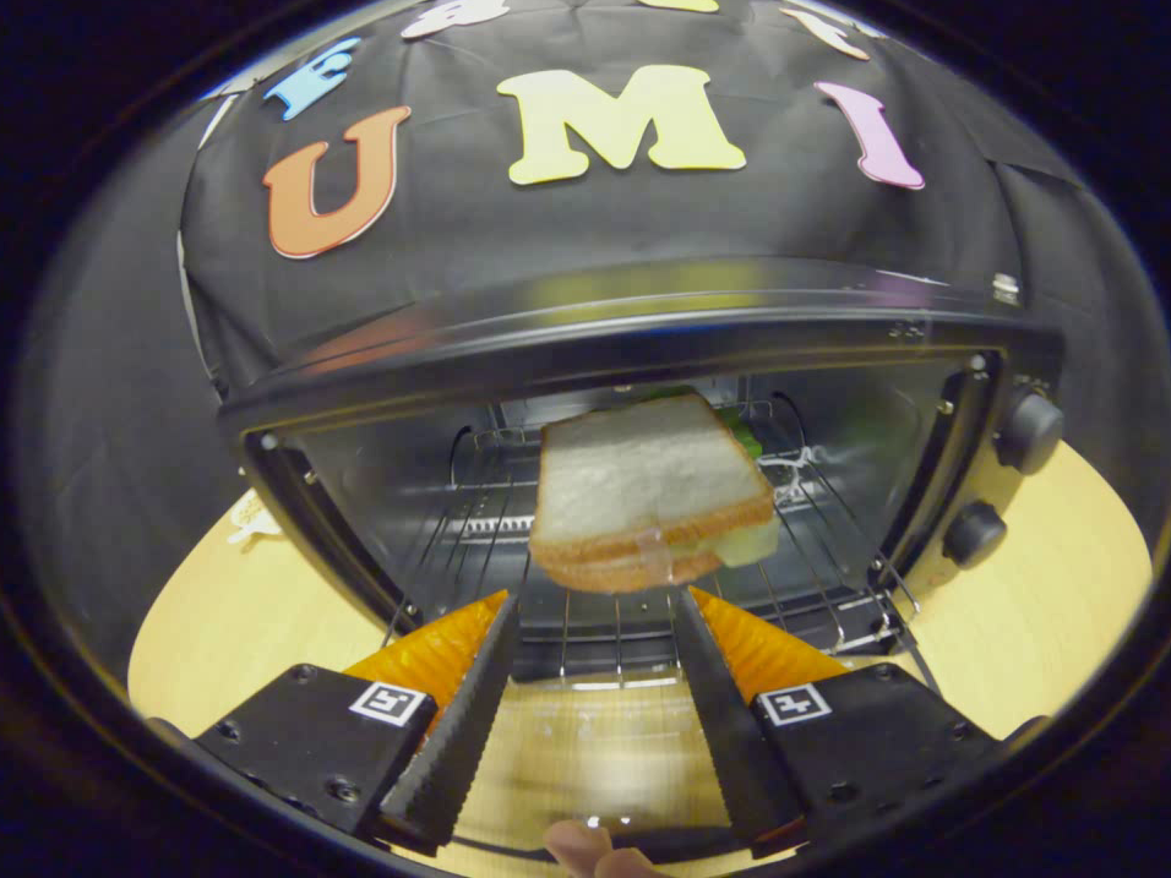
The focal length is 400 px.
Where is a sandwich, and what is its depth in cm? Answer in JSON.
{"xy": [654, 490], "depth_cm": 15.5}
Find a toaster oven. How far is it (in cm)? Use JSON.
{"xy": [474, 355], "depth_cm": 7.8}
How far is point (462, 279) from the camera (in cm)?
48.4
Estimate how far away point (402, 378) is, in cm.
8.1
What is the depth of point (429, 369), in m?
0.080
